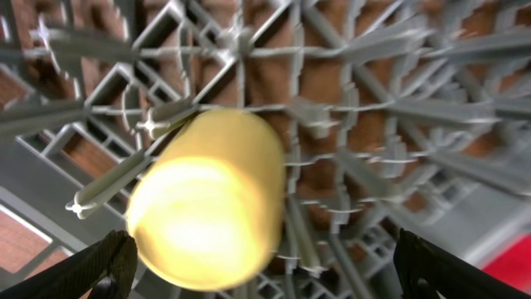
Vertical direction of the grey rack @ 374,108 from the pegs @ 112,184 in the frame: up
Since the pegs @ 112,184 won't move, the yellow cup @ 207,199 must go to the left in the image to meet it.
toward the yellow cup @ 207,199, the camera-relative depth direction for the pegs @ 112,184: closer
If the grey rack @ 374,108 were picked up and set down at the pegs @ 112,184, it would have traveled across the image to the left.
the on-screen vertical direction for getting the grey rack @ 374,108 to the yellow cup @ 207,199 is down
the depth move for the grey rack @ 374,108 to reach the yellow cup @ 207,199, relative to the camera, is closer
